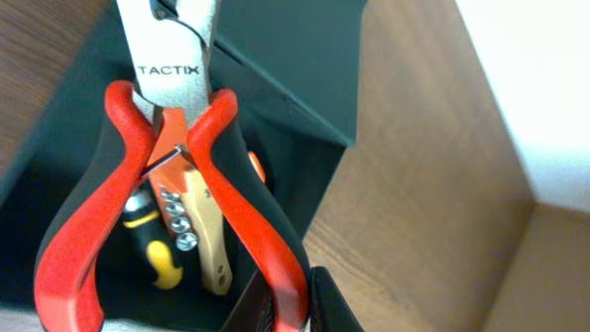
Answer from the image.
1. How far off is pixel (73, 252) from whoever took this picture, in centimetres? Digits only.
7.2
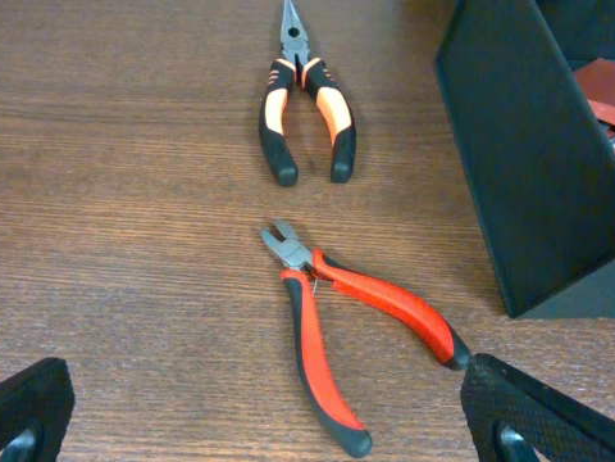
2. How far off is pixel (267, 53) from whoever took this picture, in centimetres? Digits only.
28.8
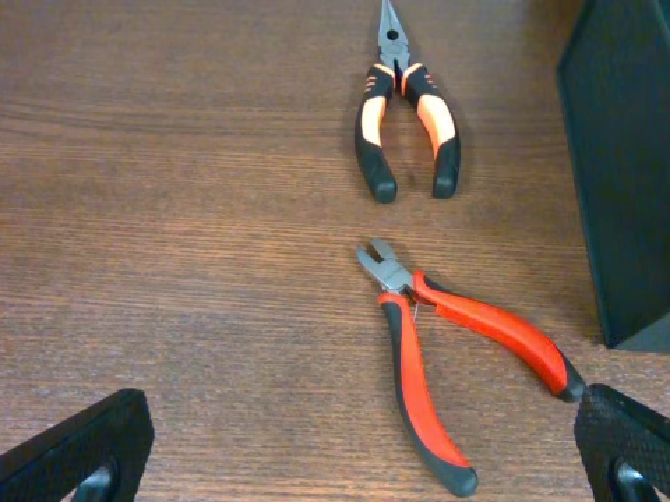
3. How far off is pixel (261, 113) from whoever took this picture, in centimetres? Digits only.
26.9
